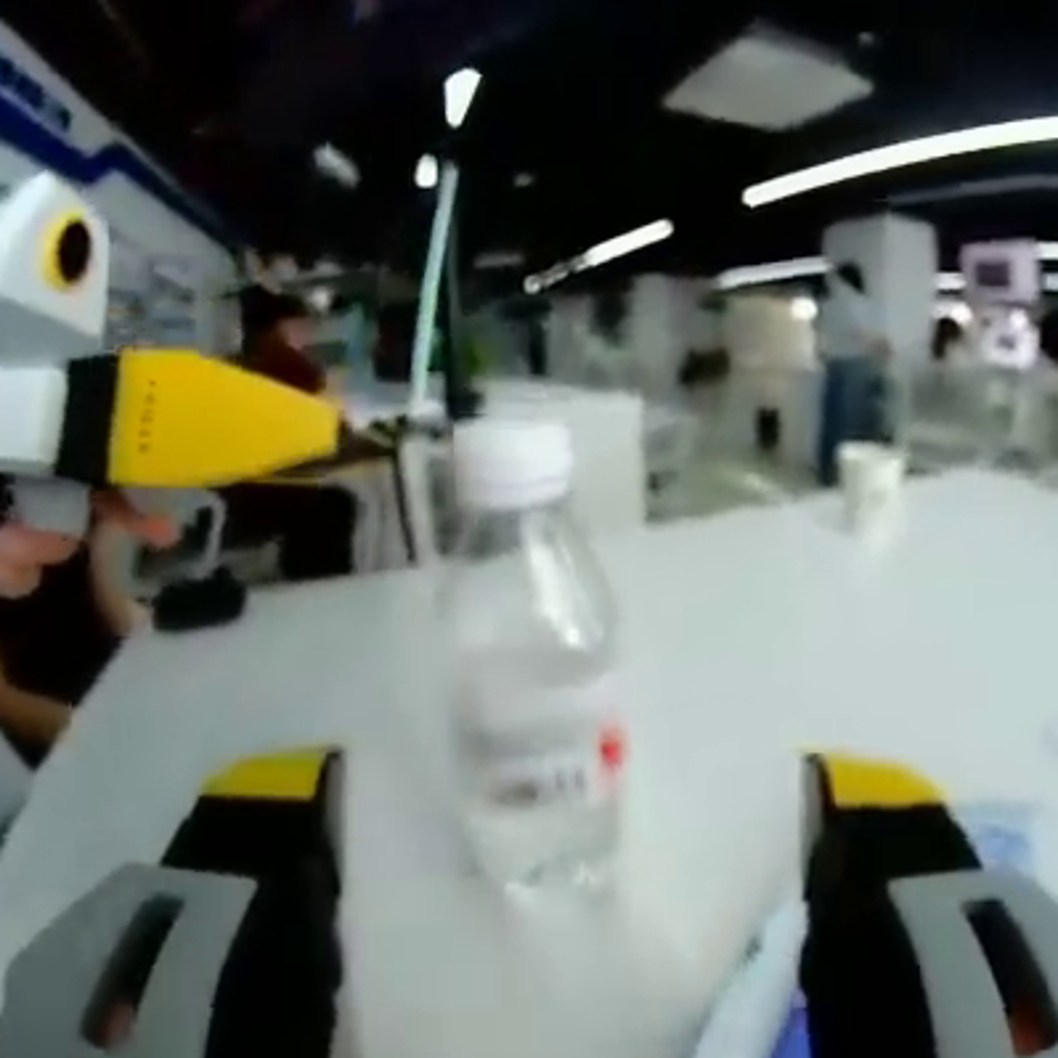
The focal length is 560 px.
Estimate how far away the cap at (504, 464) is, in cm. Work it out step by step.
Physical size ≈ 3.1 cm
Edge pixels: (454, 464), (571, 464)
Apparent size = 571 - 454 = 117 px
Distance from the camera = focal length * physical size / apparent size = 560 * 3.1 / 117 = 14.8 cm
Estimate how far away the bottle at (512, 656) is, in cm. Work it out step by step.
Physical size ≈ 4.8 cm
Edge pixels: (450, 662), (614, 648)
Apparent size = sqrt((614 - 450)^2 + (662 - 648)^2) = 165 px
Distance from the camera = focal length * physical size / apparent size = 560 * 4.8 / 165 = 16.3 cm
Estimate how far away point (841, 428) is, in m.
3.127
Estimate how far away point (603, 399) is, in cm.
200.5
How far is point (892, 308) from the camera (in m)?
4.635
